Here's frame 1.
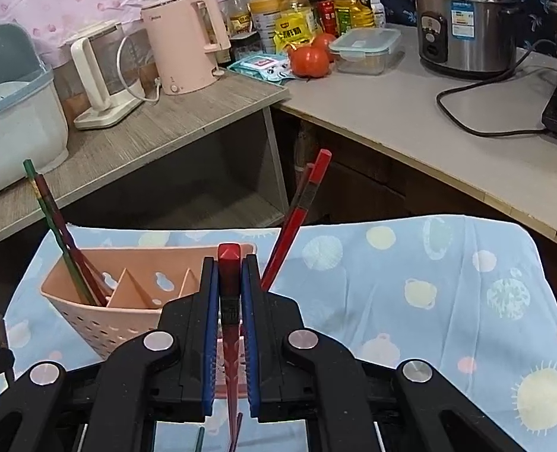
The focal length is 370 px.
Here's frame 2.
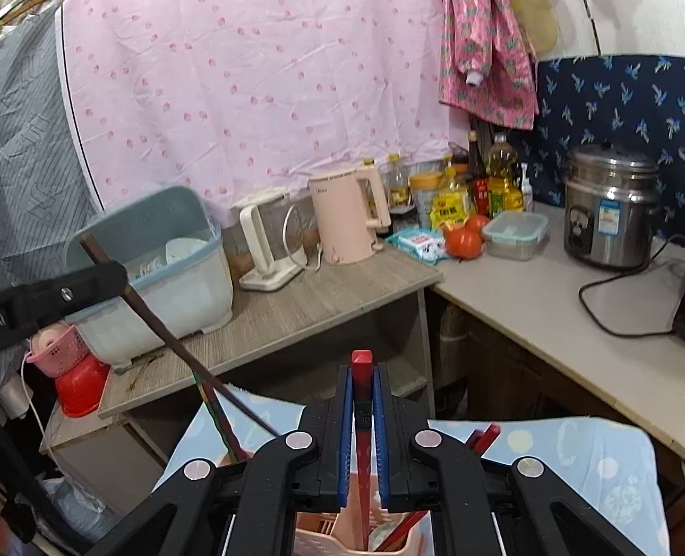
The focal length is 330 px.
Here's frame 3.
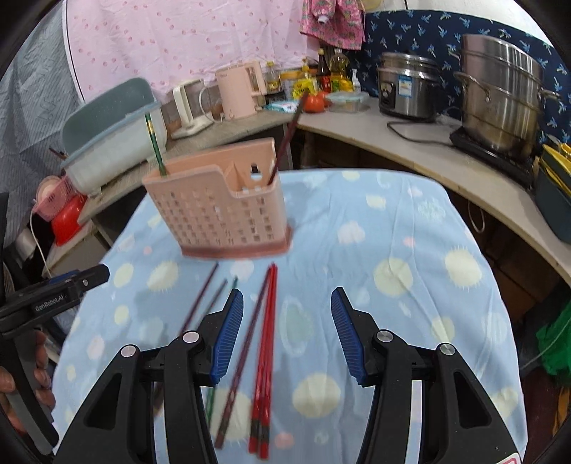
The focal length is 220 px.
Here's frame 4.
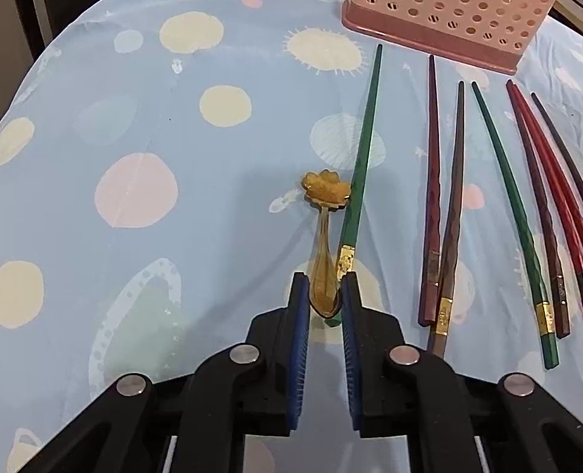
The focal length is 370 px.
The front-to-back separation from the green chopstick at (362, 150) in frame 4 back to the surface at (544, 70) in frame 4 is 9.2 cm.
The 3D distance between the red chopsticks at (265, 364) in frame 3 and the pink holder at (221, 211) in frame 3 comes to 18.8 cm.
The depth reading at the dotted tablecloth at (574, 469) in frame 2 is 26.8 cm.
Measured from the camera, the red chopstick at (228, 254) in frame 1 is 11.7 cm away.
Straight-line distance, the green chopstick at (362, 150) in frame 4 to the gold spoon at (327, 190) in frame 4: 4.3 cm.
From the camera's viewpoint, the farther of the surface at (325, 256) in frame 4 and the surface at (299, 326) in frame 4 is the surface at (325, 256) in frame 4.
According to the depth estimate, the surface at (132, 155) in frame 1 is 62.0 cm from the camera.
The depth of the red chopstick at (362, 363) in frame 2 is 11.2 cm.
